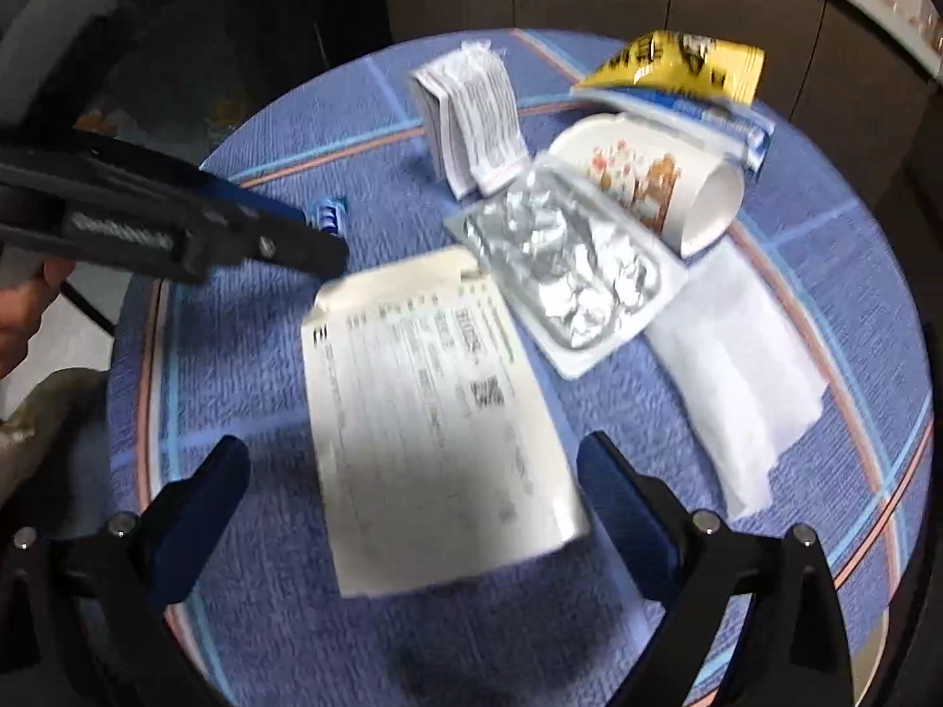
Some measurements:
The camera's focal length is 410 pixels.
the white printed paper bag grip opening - 9 centimeters.
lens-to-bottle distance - 20 centimeters.
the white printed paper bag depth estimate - 15 centimeters.
